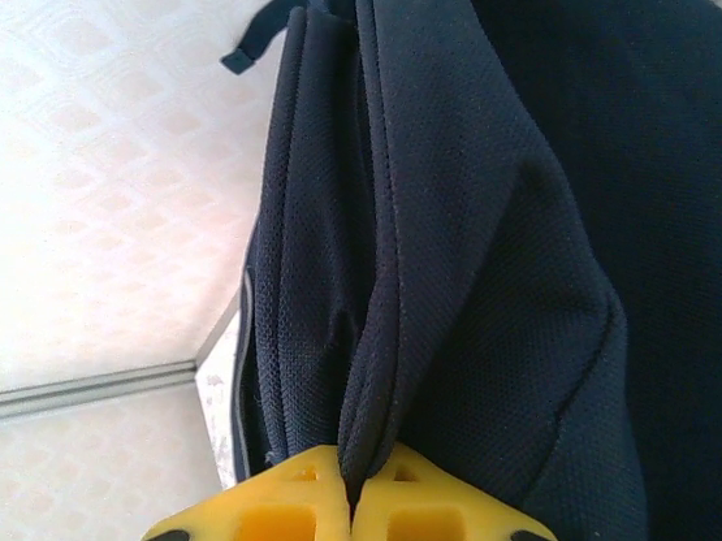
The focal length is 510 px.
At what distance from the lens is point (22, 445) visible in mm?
701

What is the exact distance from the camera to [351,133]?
0.354 feet

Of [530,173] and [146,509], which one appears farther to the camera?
[146,509]

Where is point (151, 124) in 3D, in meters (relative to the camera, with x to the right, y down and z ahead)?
(-0.154, -0.108, 0.371)

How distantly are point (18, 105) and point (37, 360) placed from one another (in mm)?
452

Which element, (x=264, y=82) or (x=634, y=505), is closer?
(x=634, y=505)

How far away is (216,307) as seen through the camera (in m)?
0.700

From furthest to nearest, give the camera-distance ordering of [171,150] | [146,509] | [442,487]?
[146,509]
[171,150]
[442,487]

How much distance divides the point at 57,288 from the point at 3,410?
0.317 metres

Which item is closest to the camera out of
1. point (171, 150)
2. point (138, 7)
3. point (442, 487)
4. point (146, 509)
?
point (442, 487)

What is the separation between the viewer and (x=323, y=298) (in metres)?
0.095

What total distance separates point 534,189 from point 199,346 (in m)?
0.794

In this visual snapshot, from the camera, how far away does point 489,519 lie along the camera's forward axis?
0.217 feet

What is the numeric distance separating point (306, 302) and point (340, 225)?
1.7cm

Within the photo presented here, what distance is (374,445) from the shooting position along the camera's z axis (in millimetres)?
78

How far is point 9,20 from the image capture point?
0.881ft

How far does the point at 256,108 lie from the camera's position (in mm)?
398

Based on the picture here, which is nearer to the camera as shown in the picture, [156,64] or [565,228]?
[565,228]

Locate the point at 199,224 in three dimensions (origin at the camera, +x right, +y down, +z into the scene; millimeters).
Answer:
(-162, -46, 508)

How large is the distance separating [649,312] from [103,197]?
411 millimetres

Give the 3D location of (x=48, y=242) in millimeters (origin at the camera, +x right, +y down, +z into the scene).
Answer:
(-279, -25, 445)

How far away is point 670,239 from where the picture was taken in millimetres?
146

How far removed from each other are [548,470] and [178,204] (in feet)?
1.467
